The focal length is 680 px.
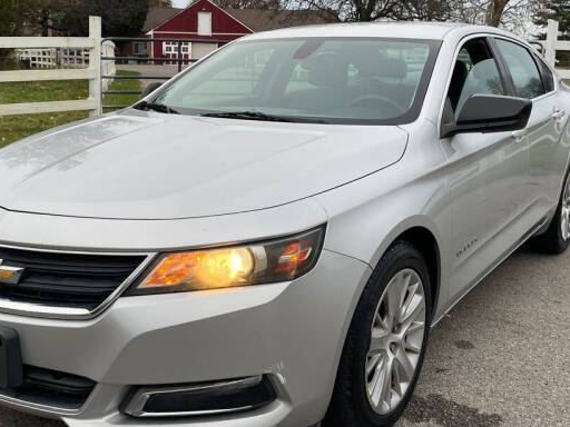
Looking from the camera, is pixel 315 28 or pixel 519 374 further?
pixel 315 28

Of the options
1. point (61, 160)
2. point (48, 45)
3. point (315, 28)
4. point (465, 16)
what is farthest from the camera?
point (465, 16)

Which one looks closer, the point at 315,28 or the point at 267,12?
the point at 315,28

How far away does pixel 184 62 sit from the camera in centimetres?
941

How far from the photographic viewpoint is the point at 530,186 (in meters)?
4.08

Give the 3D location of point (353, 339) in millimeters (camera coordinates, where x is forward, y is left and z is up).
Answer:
(2348, -230, -428)

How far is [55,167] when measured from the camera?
99.6 inches

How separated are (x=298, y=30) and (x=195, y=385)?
2622 millimetres

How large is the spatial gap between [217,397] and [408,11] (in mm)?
36435

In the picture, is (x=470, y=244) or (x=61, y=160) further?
(x=470, y=244)

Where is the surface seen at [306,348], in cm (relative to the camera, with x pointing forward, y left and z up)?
(216, -7, -42)

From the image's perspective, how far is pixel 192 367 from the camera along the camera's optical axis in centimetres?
204

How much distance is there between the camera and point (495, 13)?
32809mm

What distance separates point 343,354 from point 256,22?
63460mm

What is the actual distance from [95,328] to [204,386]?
38 cm

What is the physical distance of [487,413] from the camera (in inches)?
113

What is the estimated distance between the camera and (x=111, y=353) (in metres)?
2.00

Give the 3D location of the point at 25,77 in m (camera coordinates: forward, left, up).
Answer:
(10.32, 4.06, 2.13)

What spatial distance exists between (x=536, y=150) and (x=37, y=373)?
3145 mm

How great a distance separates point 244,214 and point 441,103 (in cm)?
139

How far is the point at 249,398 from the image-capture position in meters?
2.13

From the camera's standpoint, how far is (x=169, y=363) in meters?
2.02

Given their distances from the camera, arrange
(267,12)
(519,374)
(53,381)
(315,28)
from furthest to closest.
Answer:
(267,12) > (315,28) > (519,374) > (53,381)
